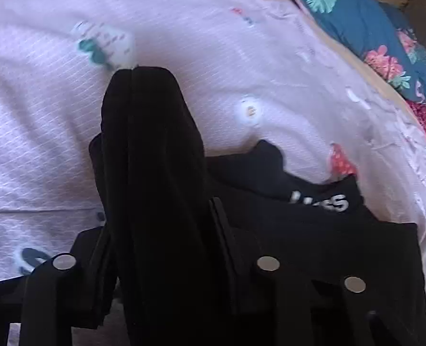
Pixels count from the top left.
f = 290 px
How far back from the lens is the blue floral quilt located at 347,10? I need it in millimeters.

I'd estimate 784 millimeters.

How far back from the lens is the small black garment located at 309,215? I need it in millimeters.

I'd estimate 228 millimeters.

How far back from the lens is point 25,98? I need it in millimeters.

I'd estimate 146 millimeters.

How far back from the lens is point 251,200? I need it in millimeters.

I'd estimate 202 millimeters.

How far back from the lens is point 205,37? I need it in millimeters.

I'd estimate 309 millimeters.

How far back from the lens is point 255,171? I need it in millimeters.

I'd estimate 219 millimeters.

